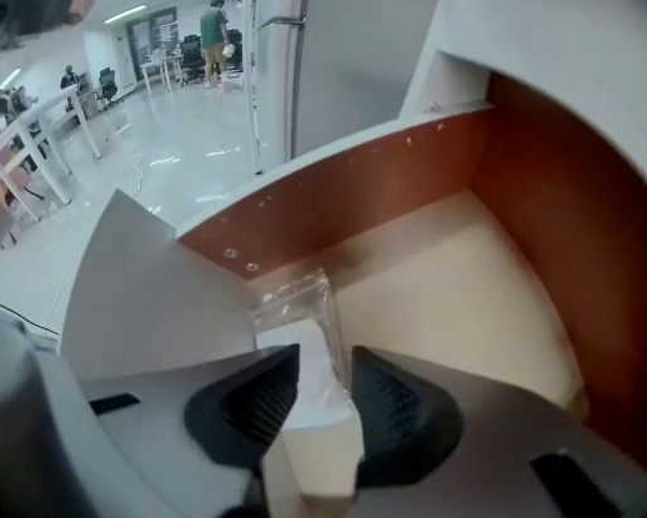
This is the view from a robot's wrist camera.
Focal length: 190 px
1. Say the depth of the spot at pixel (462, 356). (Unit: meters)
0.128 m
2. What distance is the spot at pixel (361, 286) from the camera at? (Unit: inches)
6.8 in
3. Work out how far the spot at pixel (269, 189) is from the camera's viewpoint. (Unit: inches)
4.7 in
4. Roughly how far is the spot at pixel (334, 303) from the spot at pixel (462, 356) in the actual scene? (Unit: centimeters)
12.3 cm
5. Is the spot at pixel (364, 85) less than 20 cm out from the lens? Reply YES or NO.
NO
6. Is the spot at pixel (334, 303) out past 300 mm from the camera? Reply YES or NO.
NO
